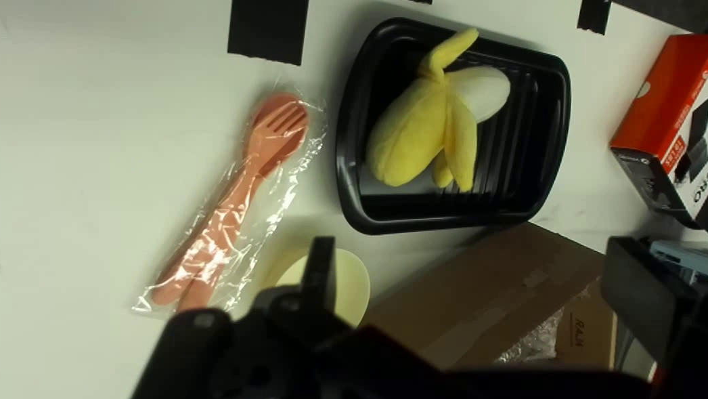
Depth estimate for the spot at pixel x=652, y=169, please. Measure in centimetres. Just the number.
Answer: 54.3
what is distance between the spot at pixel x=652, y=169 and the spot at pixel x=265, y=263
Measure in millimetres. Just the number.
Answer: 445
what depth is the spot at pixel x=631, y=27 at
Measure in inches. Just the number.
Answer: 20.4
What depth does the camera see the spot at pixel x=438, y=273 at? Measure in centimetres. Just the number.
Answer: 43.4
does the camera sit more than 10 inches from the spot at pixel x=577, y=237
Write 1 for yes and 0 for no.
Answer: 1
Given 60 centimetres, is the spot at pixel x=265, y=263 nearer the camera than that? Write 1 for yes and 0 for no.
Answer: 1
